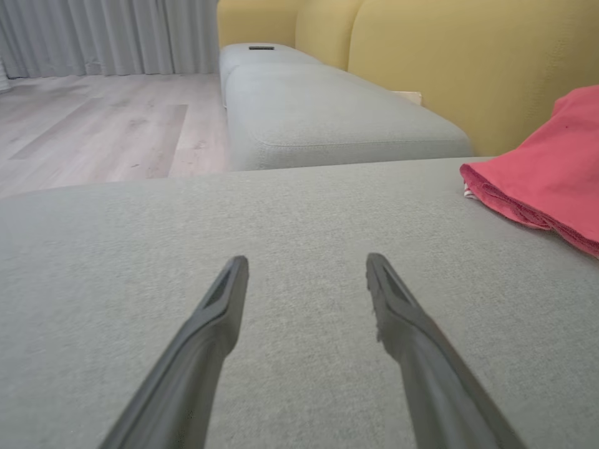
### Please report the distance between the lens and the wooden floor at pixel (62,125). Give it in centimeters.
~176.6 cm

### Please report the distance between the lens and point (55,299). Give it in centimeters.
~21.6 cm

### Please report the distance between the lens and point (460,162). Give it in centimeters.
~46.0 cm

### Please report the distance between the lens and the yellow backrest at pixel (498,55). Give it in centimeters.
~69.4 cm

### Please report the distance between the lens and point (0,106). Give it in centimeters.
~208.4 cm

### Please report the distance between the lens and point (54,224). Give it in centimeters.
~30.2 cm

